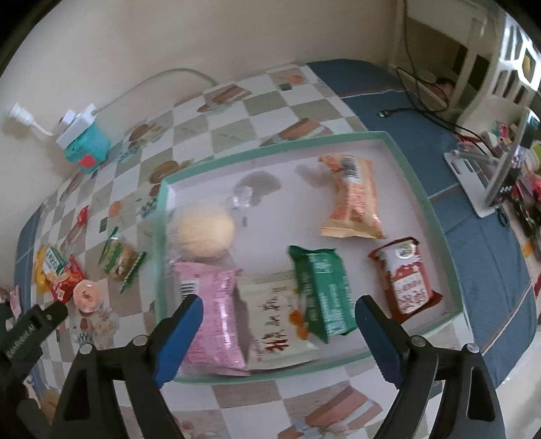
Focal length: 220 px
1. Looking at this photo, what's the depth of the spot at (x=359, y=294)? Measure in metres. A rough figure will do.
0.18
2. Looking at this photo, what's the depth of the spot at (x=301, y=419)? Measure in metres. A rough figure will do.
0.13
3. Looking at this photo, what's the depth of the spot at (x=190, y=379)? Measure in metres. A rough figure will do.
0.15
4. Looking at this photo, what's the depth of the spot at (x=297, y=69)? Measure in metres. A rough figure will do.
0.36
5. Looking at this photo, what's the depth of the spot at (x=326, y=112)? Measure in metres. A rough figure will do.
0.29
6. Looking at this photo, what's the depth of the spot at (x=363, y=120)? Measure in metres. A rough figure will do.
0.28
